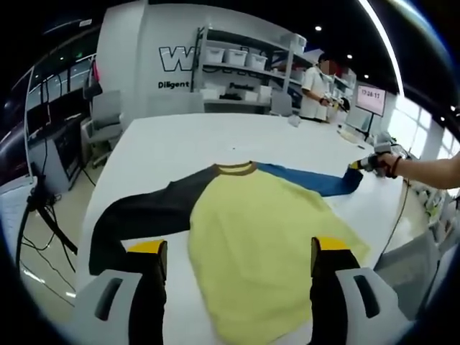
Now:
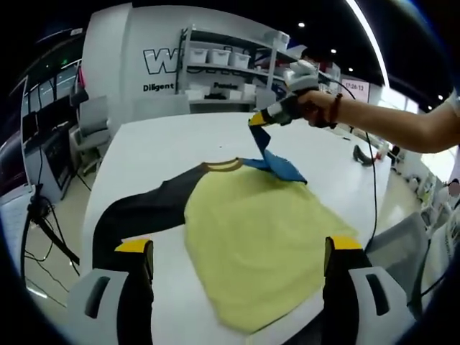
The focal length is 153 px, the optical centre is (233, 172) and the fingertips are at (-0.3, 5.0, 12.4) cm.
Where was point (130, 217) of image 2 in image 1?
[133, 217]
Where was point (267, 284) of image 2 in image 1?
[271, 300]
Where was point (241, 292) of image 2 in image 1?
[242, 307]
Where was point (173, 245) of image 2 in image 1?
[176, 251]
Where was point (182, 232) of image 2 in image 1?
[186, 238]
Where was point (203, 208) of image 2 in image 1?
[210, 213]
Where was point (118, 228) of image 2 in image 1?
[119, 228]
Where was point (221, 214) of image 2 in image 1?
[229, 221]
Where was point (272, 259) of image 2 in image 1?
[278, 274]
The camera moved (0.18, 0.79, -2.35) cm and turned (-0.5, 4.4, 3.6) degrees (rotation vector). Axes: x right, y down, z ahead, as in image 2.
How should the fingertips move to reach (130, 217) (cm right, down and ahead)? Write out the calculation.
In image 1: (133, 217)
Lens distortion: too large to triangulate
Depth ≈ 26.0 cm
Right of the camera ≈ -21.8 cm
Down from the camera ≈ 9.6 cm
Offset = (right, down, depth) - fingertips = (-21.8, 9.6, 26.0) - (-0.3, 5.0, 12.4) = (-21.5, 4.6, 13.6) cm
Between the fingers? no
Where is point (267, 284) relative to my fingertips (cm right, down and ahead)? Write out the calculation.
In image 1: (271, 300)
Lens distortion: too large to triangulate
Depth ≈ 19.7 cm
Right of the camera ≈ 5.7 cm
Down from the camera ≈ 18.4 cm
Offset = (right, down, depth) - fingertips = (5.7, 18.4, 19.7) - (-0.3, 5.0, 12.4) = (6.0, 13.4, 7.3) cm
Between the fingers? no
